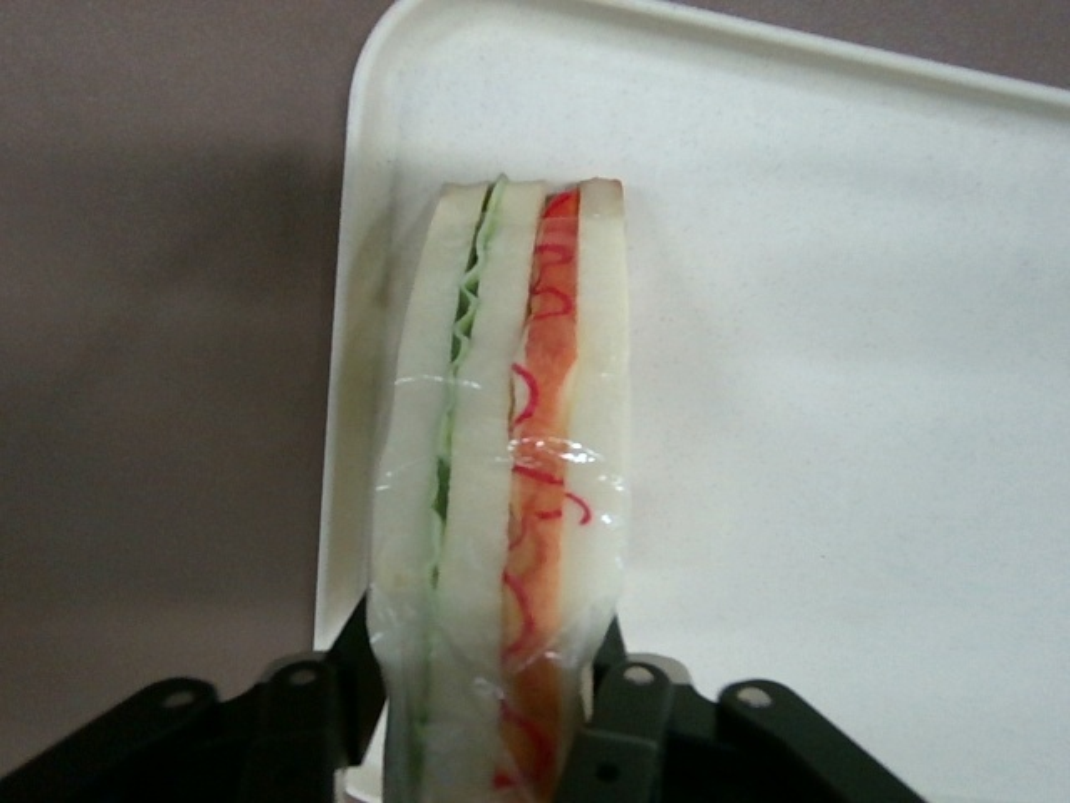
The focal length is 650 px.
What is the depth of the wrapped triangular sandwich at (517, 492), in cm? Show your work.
True span ≈ 4.8 cm
Edge pixels: (377, 483), (627, 499)
Span in pixels = sqrt((627 - 377)^2 + (499 - 483)^2) = 251 px
Distance = focal length * true span / span in pixels = 650 * 4.8 / 251 = 12.4 cm
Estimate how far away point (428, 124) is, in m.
0.162
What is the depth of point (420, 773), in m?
0.111
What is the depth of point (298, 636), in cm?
21.9
